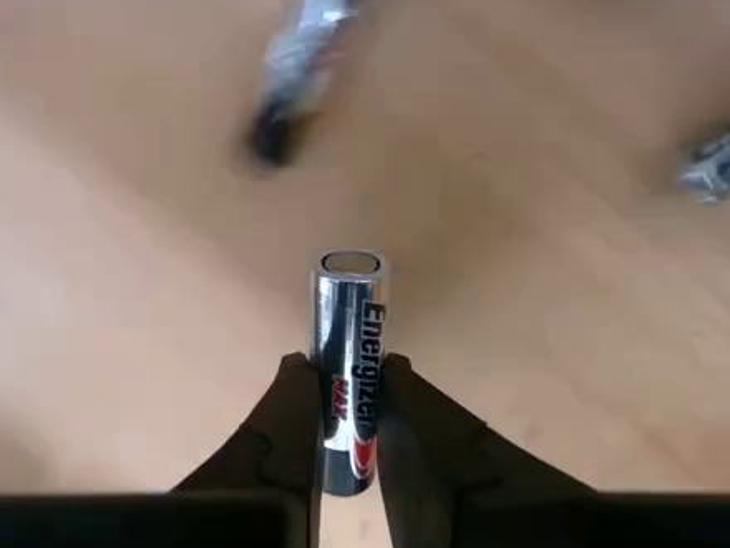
Compare point (340, 515) with the silver battery located at (350, 367): which one is closer to the camera? the silver battery located at (350, 367)
For point (259, 251) and point (29, 543), whose distance to the camera is larger? point (259, 251)
What's the distance between point (259, 251) and the silver battery located at (350, 367)? 3.6 centimeters
